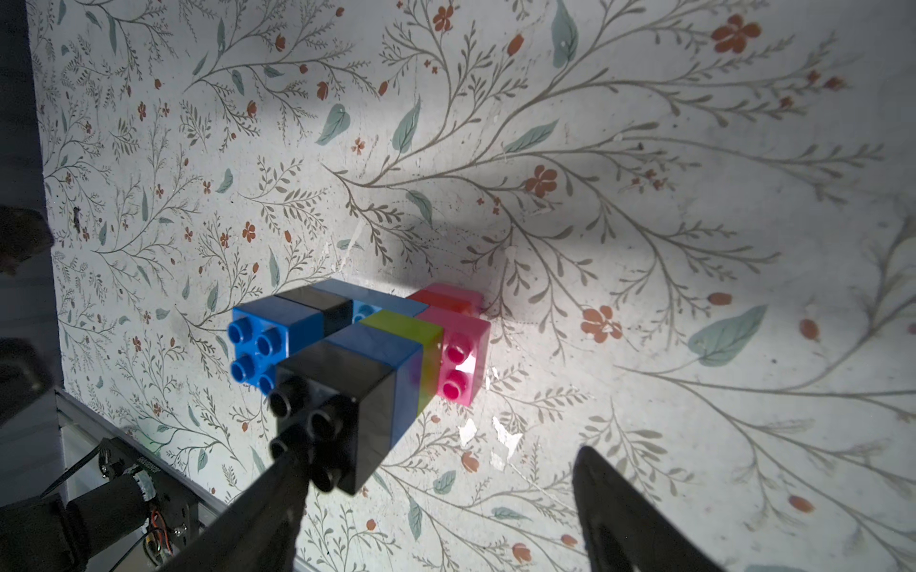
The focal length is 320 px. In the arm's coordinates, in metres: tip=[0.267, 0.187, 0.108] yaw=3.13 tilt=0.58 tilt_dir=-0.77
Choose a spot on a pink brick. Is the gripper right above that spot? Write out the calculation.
Pink brick: pixel (465, 336)
Where the gripper would land: (520, 361)
Error right in the picture ≈ -0.011 m
Error up in the picture ≈ 0.026 m
Picture right, in the arm's axes = (cos(yaw), sin(yaw)) = (cos(3.13), sin(3.13)) = (-1.000, 0.012)
Picture up, in the arm's axes = (-sin(yaw), cos(yaw)) = (-0.012, -1.000)
Move = error right × picture right + error up × picture up = -0.011 × (-1.000, 0.012) + 0.026 × (-0.012, -1.000) = (0.011, -0.026) m
New position = tip + move = (0.267, 0.187) + (0.011, -0.026) = (0.278, 0.161) m
Distance to move = √(0.011² + (-0.026)²) = 0.028 m
Lined up (within 0.02 m)? 0.028 ≥ 0.02, so no
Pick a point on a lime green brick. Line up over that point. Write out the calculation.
Lime green brick: pixel (411, 328)
Where the gripper would land: (520, 361)
Error right in the picture ≈ -0.030 m
Error up in the picture ≈ 0.030 m
Picture right, in the arm's axes = (cos(yaw), sin(yaw)) = (cos(3.13), sin(3.13)) = (-1.000, 0.012)
Picture up, in the arm's axes = (-sin(yaw), cos(yaw)) = (-0.012, -1.000)
Move = error right × picture right + error up × picture up = -0.030 × (-1.000, 0.012) + 0.030 × (-0.012, -1.000) = (0.030, -0.030) m
New position = tip + move = (0.267, 0.187) + (0.030, -0.030) = (0.297, 0.157) m
Distance to move = √(0.030² + (-0.030)²) = 0.042 m
Lined up before moving (within 0.02 m)? 0.042 ≥ 0.02, so no
